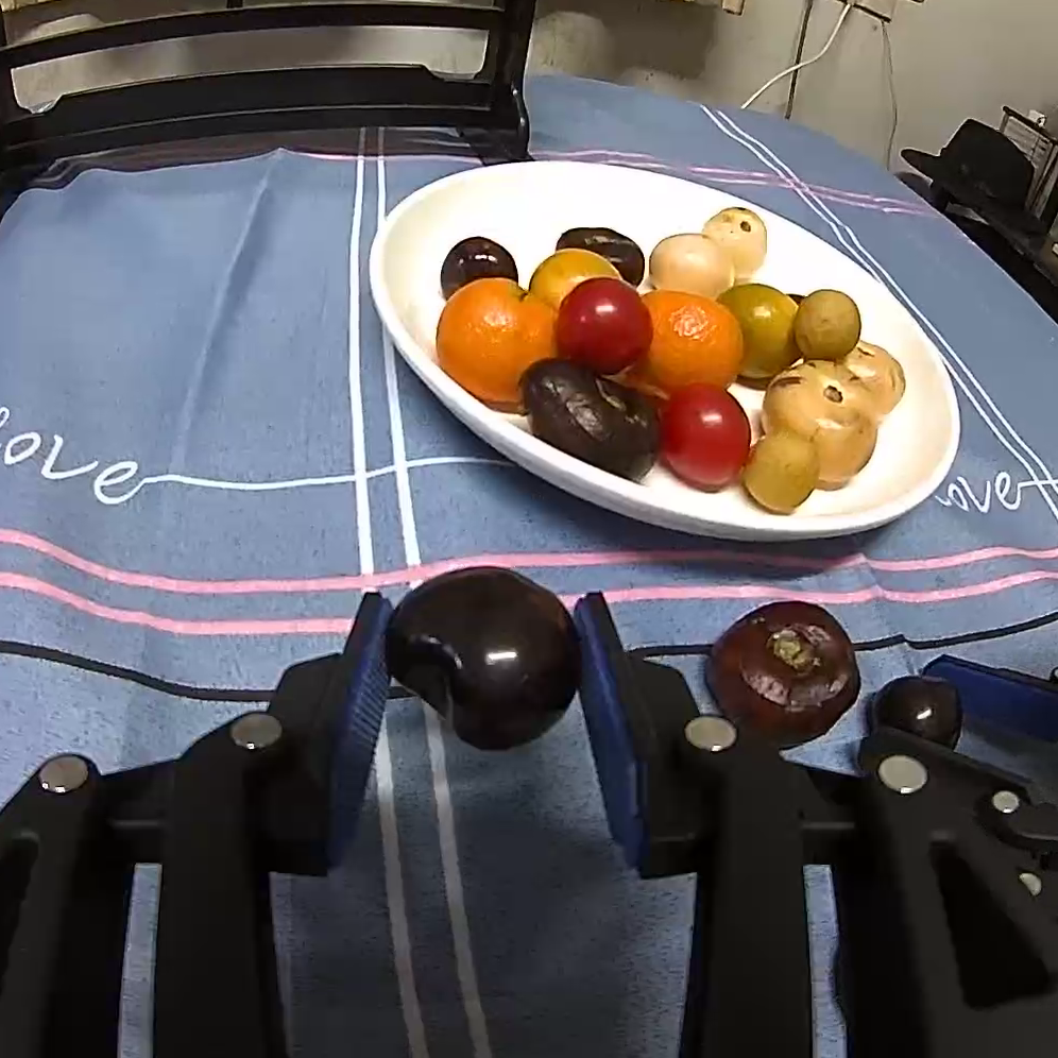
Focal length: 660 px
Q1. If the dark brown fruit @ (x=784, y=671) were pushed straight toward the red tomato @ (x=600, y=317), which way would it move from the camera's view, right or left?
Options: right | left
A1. left

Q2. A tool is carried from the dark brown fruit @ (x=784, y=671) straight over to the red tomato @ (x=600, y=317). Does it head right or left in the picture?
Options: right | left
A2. left

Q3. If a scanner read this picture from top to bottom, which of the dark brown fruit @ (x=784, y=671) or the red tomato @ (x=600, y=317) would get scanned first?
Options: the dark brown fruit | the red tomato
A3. the red tomato

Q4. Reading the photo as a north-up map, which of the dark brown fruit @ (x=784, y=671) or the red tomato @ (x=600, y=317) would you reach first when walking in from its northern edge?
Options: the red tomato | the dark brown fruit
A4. the red tomato

